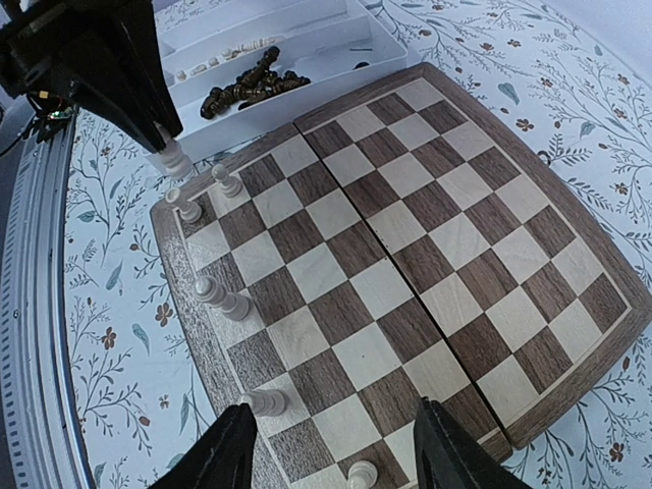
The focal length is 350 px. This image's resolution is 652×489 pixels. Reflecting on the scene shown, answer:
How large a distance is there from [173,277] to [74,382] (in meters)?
0.153

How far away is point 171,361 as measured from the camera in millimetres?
234

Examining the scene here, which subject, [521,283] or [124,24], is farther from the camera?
[521,283]

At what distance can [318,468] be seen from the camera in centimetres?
16.7

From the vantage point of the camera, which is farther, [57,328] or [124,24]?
[57,328]

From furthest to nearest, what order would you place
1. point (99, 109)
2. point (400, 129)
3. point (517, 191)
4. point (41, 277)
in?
point (41, 277), point (400, 129), point (517, 191), point (99, 109)

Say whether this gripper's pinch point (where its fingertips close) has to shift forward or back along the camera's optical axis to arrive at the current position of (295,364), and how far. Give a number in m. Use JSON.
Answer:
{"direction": "forward", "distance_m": 0.102}

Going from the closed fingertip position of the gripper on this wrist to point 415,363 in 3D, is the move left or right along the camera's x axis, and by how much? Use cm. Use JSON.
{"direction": "right", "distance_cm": 4.8}

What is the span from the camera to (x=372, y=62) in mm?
330

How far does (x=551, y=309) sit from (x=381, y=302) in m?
0.108

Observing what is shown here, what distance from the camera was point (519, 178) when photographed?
0.221 m

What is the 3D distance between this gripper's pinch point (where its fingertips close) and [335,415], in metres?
0.097

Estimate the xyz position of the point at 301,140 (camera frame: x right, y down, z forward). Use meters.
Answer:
(-0.021, -0.081, 0.267)

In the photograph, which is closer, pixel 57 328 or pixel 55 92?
pixel 55 92

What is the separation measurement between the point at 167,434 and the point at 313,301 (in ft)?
0.497

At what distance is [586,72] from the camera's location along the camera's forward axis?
28.7cm

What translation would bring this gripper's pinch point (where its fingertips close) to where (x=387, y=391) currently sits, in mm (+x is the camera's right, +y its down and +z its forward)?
(32, 31, 86)

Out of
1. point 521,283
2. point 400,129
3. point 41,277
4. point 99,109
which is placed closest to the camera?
point 99,109

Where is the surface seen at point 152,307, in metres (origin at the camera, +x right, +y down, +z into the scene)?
(-0.143, 0.053, 0.256)

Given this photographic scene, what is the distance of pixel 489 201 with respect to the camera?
21.8cm

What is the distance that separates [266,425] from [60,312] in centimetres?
25.0

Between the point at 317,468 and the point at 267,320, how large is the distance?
95 mm

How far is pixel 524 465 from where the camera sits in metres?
0.164

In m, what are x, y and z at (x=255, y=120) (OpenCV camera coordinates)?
(-0.065, -0.109, 0.294)

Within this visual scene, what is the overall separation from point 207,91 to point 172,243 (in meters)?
0.202

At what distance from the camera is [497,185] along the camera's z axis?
221 mm

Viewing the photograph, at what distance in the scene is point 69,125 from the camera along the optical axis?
413 millimetres
